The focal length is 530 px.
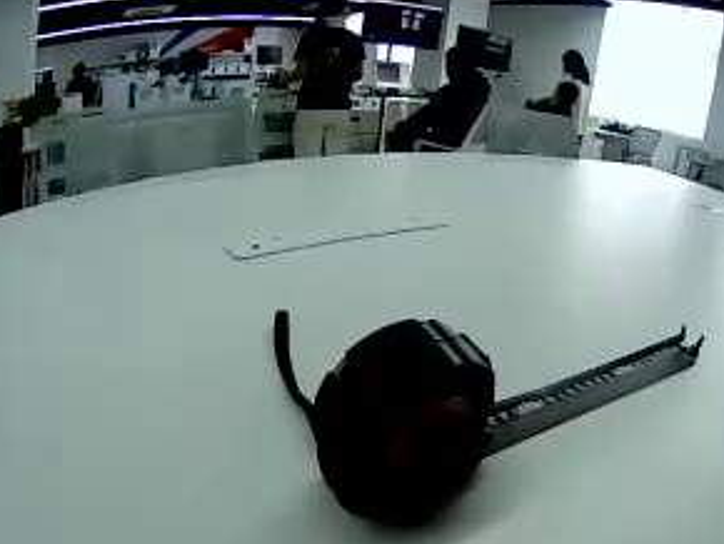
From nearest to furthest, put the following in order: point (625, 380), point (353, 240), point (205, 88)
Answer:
1. point (625, 380)
2. point (353, 240)
3. point (205, 88)

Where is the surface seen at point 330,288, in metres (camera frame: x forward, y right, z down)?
(0.498, -0.029, 0.015)

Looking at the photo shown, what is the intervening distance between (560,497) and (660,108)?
651.9cm

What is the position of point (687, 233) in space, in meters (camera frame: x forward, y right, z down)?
(0.862, 0.602, -0.102)

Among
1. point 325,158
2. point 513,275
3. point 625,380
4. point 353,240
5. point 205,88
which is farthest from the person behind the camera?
point 205,88

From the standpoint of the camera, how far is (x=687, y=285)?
57.1 cm

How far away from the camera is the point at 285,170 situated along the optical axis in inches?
42.70

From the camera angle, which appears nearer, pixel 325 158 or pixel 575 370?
pixel 575 370

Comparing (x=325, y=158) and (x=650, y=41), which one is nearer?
(x=325, y=158)

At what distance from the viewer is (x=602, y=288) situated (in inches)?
20.94

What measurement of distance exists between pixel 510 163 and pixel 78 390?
49.41 inches

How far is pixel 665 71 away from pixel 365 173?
5972 mm

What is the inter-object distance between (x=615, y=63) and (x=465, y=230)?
658.1cm

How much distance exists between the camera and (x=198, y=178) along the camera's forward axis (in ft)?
3.397

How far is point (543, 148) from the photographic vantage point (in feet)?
5.648

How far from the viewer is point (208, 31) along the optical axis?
6.665m

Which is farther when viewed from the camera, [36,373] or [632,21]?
[632,21]

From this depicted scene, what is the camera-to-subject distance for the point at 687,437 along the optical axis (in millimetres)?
285

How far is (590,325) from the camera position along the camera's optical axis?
0.438 m

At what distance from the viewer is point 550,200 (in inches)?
37.66

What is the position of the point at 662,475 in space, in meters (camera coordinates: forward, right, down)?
(0.251, 0.173, 0.114)

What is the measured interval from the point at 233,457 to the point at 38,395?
0.179 metres

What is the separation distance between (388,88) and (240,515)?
3.896 m
